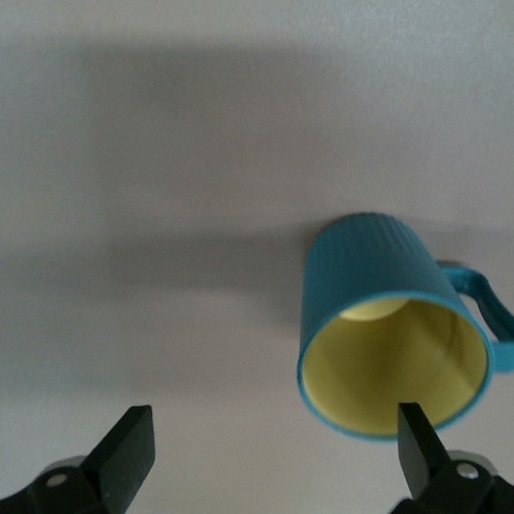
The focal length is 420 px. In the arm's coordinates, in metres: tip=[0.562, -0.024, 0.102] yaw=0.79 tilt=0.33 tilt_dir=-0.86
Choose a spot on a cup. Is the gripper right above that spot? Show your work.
Cup: at (366, 358)
Spot straight below the gripper: (287, 283)
Offset right in the picture ~ 0.046 m
Offset up in the picture ~ -0.031 m
Picture right, in the arm's axes = (cos(yaw), sin(yaw)) = (cos(0.79), sin(0.79)) = (0.704, 0.710)
Picture up, in the arm's axes = (-sin(yaw), cos(yaw)) = (-0.710, 0.704)
Move = offset right * picture right + offset up * picture up = 0.046 * (0.704, 0.710) + (-0.031) * (-0.710, 0.704) = (0.054, 0.011) m
Goal = tip + move = (0.562, -0.024) + (0.054, 0.011) = (0.616, -0.013) m
Distance to move = sqrt(0.054**2 + 0.011**2) = 0.055 m
Lined up (within 0.02 m)? 0.055 >= 0.02, so no
